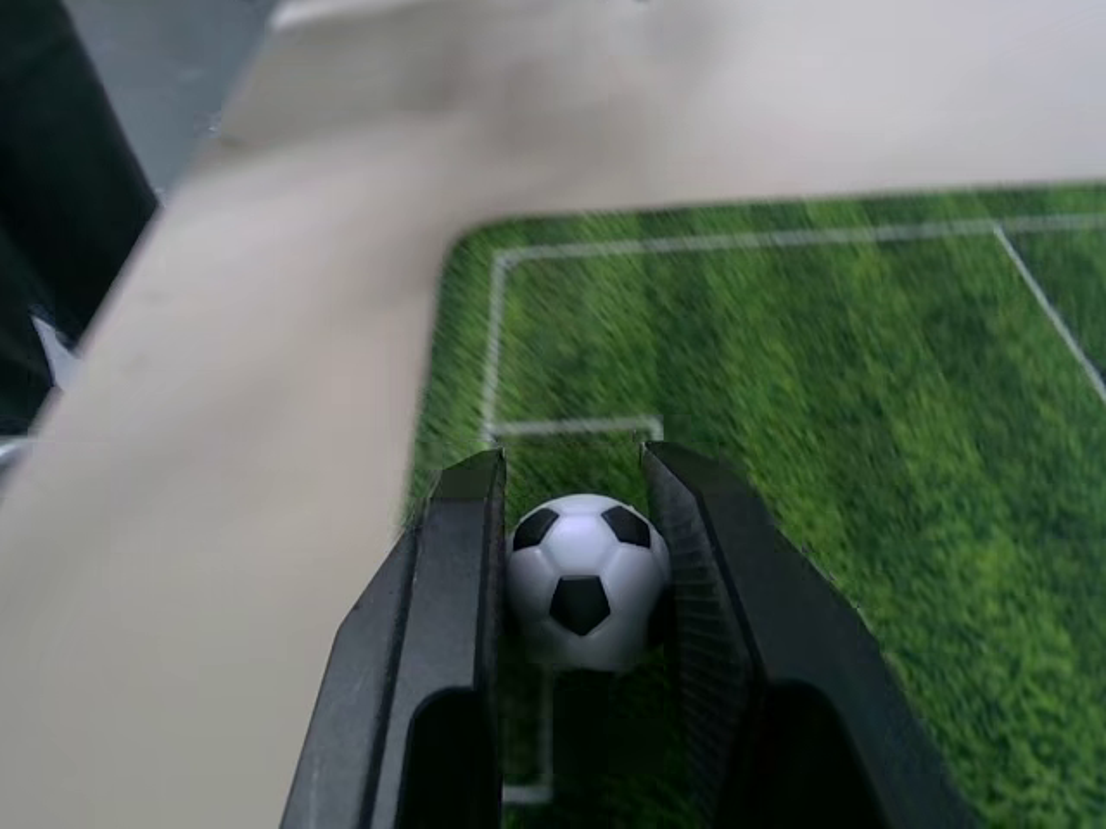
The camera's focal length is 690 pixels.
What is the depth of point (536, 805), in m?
0.08
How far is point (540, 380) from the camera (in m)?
0.12
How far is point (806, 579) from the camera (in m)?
0.07
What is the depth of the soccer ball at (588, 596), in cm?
8.4
